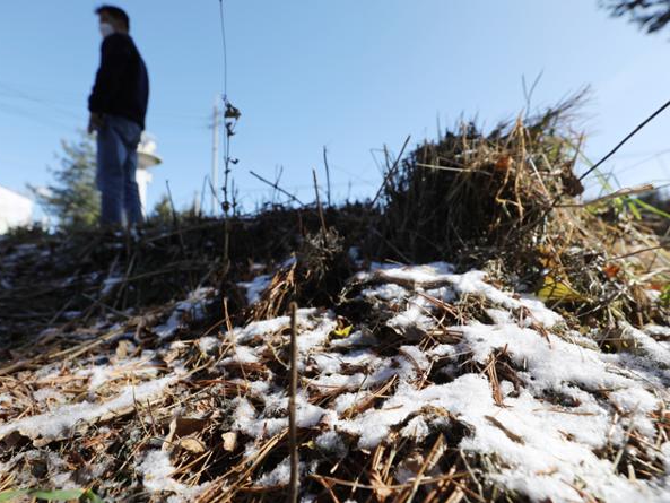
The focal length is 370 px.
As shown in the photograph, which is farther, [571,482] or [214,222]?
[214,222]

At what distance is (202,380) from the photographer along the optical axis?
1.22 meters

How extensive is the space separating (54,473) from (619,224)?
2.54 m

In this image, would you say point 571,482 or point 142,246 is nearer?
point 571,482

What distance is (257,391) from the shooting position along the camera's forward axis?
3.69 feet

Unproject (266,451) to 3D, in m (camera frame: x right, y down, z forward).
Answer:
(-0.17, 0.48, 0.89)

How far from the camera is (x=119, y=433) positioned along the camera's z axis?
40.6 inches

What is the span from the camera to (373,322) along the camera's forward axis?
1318 mm

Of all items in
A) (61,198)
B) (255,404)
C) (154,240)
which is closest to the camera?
(255,404)

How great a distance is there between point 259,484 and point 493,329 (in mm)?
805

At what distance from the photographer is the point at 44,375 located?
1.40m

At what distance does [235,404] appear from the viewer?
107 cm

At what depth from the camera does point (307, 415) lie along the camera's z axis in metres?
0.94

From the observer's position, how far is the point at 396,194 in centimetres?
197

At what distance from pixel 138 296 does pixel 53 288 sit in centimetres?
65

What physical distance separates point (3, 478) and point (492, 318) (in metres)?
1.43

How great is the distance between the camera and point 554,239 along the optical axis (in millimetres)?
1617

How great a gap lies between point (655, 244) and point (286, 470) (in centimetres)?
223

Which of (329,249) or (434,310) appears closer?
(434,310)

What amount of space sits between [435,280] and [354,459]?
0.77 meters

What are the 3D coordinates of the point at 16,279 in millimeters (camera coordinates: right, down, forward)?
(-2142, 190, 2532)

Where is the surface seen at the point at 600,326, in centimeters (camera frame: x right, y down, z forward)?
(95, 27, 129)

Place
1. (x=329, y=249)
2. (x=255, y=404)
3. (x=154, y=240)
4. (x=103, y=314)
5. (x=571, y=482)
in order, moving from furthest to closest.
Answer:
(x=154, y=240) → (x=103, y=314) → (x=329, y=249) → (x=255, y=404) → (x=571, y=482)
